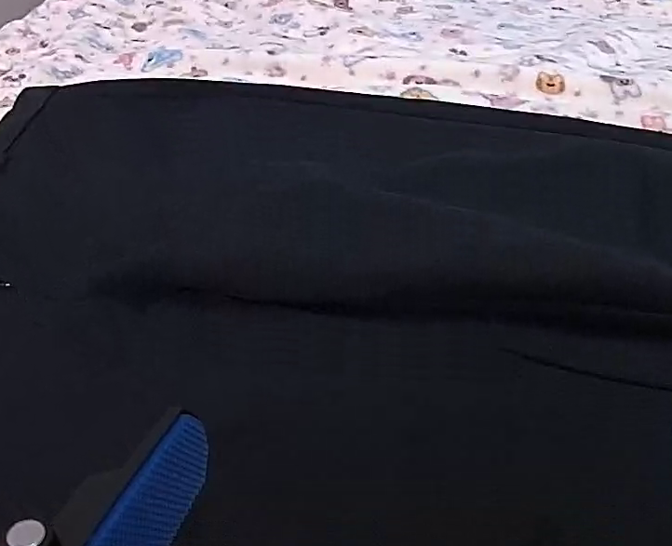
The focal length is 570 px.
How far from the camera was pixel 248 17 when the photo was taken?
67.8 cm

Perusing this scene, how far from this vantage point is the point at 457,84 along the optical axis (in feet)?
1.432

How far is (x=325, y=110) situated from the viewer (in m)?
0.370

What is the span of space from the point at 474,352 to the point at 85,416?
0.139 metres

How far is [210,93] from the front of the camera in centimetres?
40.5

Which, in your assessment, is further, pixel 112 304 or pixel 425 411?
pixel 112 304

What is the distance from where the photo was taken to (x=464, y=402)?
0.584 feet

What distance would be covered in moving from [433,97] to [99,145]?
0.244 m

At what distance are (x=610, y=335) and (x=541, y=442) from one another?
63 mm

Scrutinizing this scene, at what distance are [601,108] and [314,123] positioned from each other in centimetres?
21.3

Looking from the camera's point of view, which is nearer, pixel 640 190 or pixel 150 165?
pixel 640 190

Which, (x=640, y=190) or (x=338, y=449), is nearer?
(x=338, y=449)

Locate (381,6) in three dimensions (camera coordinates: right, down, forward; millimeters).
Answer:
(56, -402, 795)

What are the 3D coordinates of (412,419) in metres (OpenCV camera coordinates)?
(0.023, 0.046, 0.174)

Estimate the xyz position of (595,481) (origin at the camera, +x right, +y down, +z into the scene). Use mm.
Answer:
(74, 63, 147)

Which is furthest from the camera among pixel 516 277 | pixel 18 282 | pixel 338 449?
pixel 18 282

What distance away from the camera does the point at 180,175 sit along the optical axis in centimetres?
30.9

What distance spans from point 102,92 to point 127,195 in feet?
0.589

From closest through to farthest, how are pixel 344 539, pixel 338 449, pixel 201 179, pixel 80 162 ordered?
pixel 344 539
pixel 338 449
pixel 201 179
pixel 80 162

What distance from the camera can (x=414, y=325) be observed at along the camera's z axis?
20.9cm

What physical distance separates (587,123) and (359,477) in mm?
294

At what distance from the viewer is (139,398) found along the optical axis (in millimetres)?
186

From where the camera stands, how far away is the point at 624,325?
0.651 feet
